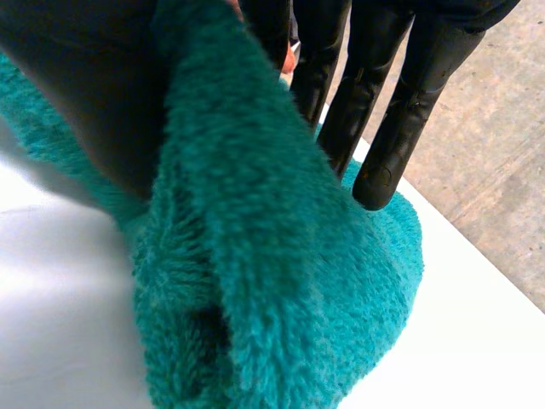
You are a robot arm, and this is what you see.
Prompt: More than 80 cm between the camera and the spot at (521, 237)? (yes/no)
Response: No.

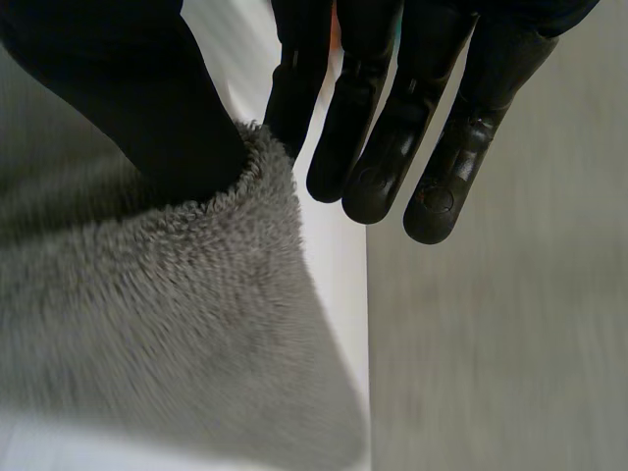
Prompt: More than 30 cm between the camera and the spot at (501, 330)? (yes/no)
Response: Yes.

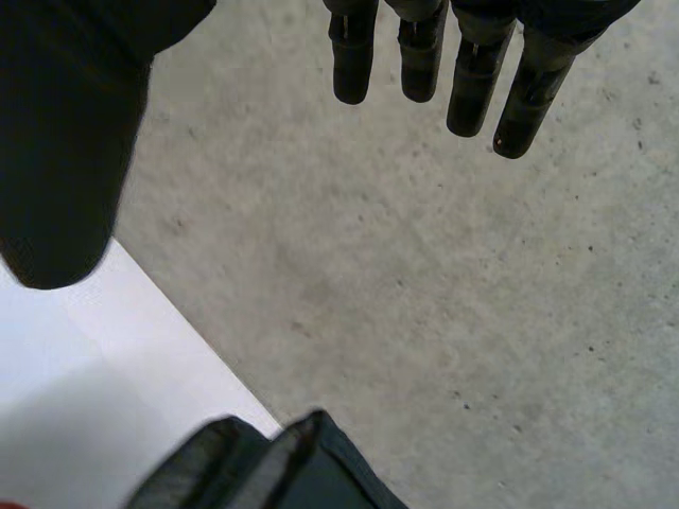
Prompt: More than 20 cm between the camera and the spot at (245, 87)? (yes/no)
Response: Yes.

